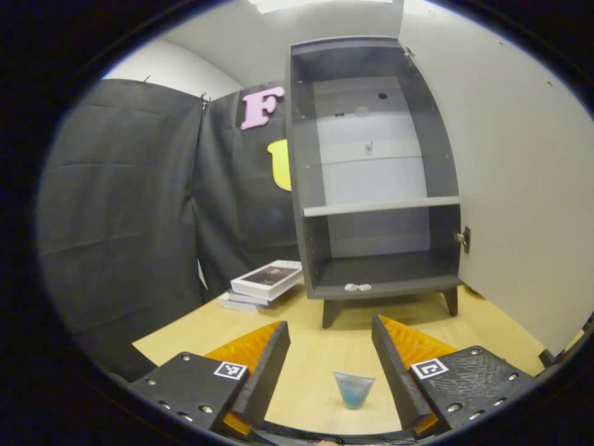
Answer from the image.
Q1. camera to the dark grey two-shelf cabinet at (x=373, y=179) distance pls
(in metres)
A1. 0.639m

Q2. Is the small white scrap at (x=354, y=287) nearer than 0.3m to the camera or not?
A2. No

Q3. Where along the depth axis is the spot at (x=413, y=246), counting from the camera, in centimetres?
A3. 59.9cm

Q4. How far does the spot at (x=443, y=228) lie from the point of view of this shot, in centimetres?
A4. 42.9cm

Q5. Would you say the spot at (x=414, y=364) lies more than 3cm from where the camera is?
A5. Yes

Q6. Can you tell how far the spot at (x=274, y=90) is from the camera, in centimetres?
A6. 100.3cm

